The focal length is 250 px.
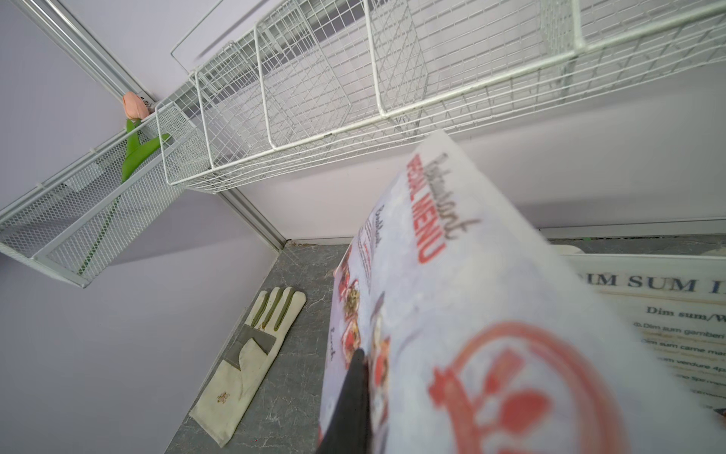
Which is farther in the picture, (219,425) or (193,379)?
(193,379)

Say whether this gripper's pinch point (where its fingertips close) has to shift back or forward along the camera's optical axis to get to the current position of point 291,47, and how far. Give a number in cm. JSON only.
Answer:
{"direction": "forward", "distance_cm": 22.9}

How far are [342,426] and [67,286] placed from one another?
58.6cm

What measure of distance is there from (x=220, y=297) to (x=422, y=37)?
619 mm

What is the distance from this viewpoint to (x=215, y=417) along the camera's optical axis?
1.456 ft

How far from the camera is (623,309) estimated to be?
152 mm

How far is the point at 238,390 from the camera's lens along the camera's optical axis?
45.6 centimetres

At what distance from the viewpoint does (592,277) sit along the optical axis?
0.498 feet

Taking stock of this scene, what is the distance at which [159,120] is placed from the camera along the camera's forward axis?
435 millimetres

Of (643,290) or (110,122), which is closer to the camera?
(643,290)

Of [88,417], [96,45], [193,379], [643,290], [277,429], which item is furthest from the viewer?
[193,379]

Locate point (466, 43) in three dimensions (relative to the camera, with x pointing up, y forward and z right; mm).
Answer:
(178, 274, 109)

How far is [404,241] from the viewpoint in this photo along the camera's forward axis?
84 millimetres

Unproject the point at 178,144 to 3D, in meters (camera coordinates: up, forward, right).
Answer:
(0.117, 0.417, -0.306)

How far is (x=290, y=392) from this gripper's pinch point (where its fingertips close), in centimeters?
39.9

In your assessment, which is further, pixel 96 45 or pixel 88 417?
pixel 96 45

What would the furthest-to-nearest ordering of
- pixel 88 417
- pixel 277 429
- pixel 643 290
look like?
pixel 88 417
pixel 277 429
pixel 643 290

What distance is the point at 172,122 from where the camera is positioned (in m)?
0.45

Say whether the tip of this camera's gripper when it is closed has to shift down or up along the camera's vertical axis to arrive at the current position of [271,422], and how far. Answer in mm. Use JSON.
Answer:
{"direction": "down", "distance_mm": 243}

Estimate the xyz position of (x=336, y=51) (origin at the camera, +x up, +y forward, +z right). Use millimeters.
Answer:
(198, 320, -35)

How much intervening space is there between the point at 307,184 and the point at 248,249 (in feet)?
0.85

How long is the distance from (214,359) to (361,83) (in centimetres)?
61.1

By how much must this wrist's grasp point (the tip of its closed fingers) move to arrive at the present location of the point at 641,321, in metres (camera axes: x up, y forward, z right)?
(-0.006, 0.056, 0.164)

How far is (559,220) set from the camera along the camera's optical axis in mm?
380

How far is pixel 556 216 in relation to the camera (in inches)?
14.89

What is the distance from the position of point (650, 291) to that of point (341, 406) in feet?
0.59

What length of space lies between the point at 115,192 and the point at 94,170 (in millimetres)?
141
